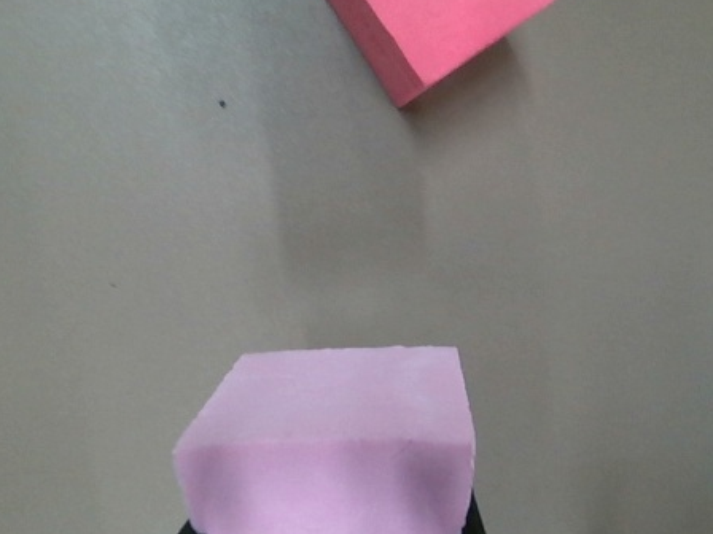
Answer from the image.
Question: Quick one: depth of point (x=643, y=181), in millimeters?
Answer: Approx. 291 millimeters

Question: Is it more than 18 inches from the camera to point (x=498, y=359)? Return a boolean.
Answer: False

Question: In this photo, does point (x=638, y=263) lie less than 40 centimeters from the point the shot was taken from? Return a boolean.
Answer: True

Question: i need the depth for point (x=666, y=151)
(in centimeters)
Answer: Approx. 28.9 centimeters

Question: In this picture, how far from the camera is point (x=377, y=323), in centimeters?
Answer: Approx. 28.9 centimeters

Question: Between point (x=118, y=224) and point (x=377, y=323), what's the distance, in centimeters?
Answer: Approx. 12.3 centimeters

